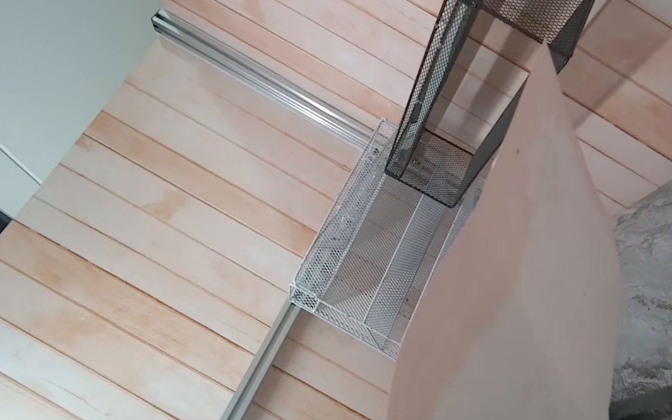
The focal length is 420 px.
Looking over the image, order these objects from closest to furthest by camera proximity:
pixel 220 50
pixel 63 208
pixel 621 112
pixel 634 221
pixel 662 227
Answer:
pixel 662 227, pixel 621 112, pixel 634 221, pixel 63 208, pixel 220 50

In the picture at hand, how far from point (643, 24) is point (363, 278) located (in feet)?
1.69

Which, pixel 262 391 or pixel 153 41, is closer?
pixel 262 391

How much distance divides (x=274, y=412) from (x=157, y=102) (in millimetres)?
619

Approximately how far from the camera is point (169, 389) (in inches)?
27.90

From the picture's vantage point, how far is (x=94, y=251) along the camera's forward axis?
2.614ft

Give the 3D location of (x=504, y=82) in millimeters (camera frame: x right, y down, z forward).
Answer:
(259, -179, 651)

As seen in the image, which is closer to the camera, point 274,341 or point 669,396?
point 669,396

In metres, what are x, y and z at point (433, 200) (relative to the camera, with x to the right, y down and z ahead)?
(0.168, -0.011, 0.721)

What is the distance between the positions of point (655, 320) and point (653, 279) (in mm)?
66

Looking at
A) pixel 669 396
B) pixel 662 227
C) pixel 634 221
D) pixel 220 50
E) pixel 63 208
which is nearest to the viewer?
pixel 669 396

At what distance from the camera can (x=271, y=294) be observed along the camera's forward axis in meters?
0.78

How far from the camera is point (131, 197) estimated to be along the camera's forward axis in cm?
84.1

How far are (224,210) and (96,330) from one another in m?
0.29

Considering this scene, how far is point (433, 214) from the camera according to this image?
722 millimetres

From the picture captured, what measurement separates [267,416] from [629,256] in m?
0.62

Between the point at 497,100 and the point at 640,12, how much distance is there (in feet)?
0.73

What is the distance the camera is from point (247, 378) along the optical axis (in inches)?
27.04

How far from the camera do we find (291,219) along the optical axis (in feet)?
2.76

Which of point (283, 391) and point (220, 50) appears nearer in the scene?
point (283, 391)

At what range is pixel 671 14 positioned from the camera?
0.47 metres

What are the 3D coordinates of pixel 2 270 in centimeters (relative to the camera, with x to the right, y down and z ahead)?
(-56.5, 10.5, 77.5)

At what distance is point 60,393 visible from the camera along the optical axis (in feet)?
2.30
